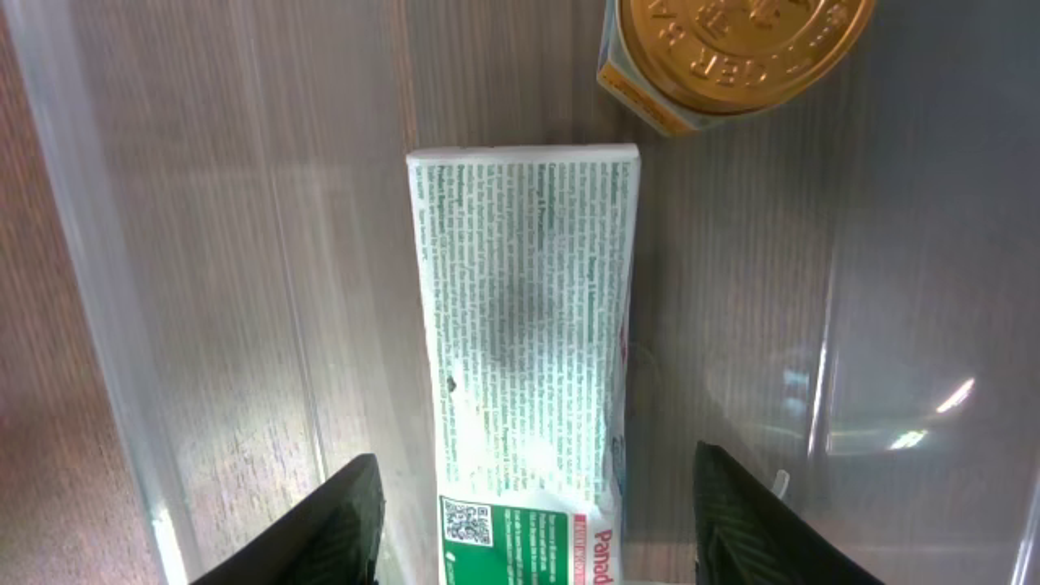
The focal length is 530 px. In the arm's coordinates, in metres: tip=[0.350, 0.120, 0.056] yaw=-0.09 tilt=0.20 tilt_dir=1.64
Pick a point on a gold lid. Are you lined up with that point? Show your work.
Gold lid: at (732, 54)
Spot straight below the gripper: (519, 406)
Offset right in the picture ≈ 0.035 m
Offset up in the picture ≈ 0.073 m
Picture right, in the arm's axes = (cos(yaw), sin(yaw)) = (cos(-0.09), sin(-0.09)) = (0.996, -0.090)
Picture up, in the arm's axes = (-sin(yaw), cos(yaw)) = (0.090, 0.996)
Move = offset right × picture right + offset up × picture up = 0.035 × (0.996, -0.090) + 0.073 × (0.090, 0.996) = (0.041, 0.070) m
New position = tip + move = (0.350, 0.120) + (0.041, 0.070) = (0.391, 0.190) m
Length of the move = √(0.041² + 0.070²) = 0.081 m
Lined up (within 0.02 m)? 0.081 ≥ 0.02, so no
